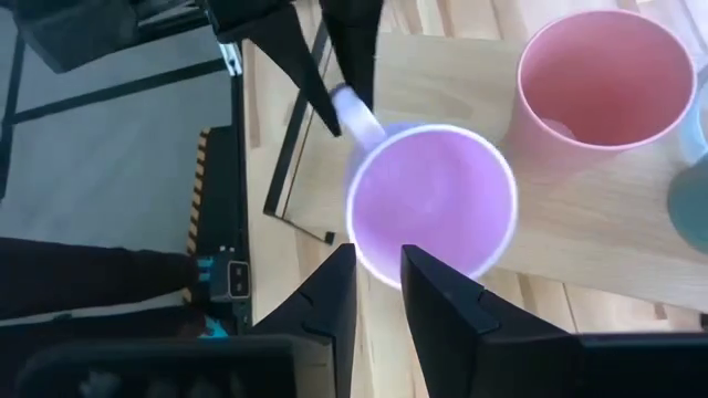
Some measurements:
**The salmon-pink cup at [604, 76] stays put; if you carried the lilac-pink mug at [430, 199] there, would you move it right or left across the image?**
right

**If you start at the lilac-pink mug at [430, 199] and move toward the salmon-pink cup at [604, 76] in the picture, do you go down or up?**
up

